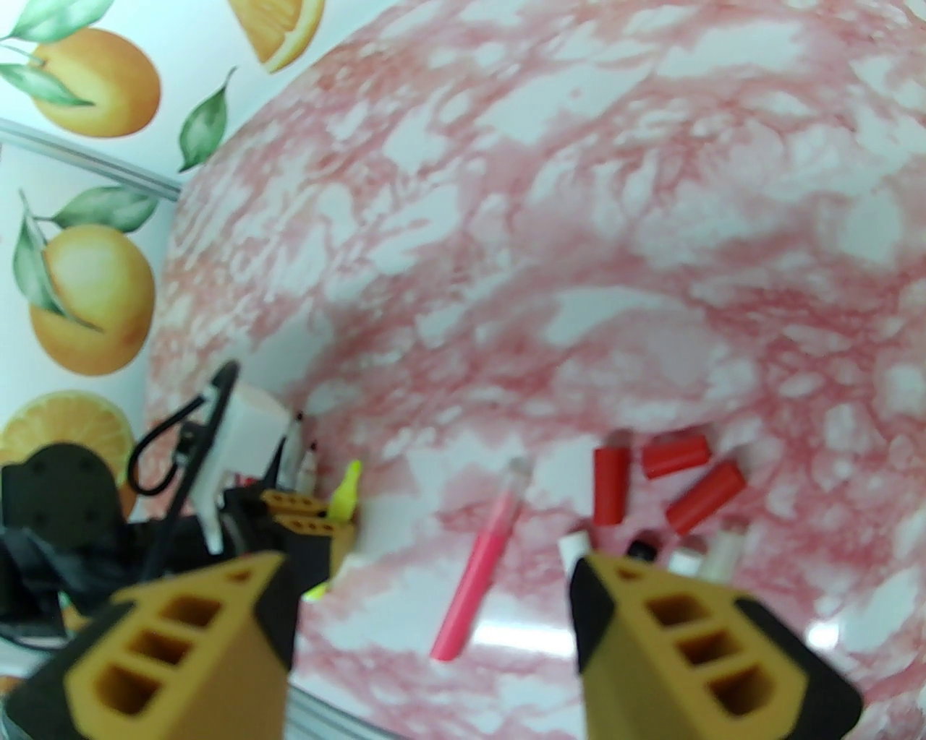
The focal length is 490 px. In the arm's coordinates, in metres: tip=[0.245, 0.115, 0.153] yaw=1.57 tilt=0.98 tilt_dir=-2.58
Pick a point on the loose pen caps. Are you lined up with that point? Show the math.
Loose pen caps: pixel (610, 485)
Spot straight below the gripper: (640, 525)
Offset right in the picture ≈ -0.010 m
Offset up in the picture ≈ 0.021 m
Picture right, in the arm's axes = (cos(yaw), sin(yaw)) = (cos(1.57), sin(1.57)) = (0.001, 1.000)
Picture up, in the arm's axes = (-sin(yaw), cos(yaw)) = (-1.000, 0.001)
Move = offset right × picture right + offset up × picture up = -0.010 × (0.001, 1.000) + 0.021 × (-1.000, 0.001) = (-0.021, -0.010) m
Goal = tip + move = (0.245, 0.115) + (-0.021, -0.010) = (0.224, 0.105) m
Distance to move = √((-0.021)² + (-0.010)²) = 0.023 m
Lined up (within 0.02 m)? 0.023 ≥ 0.02, so no
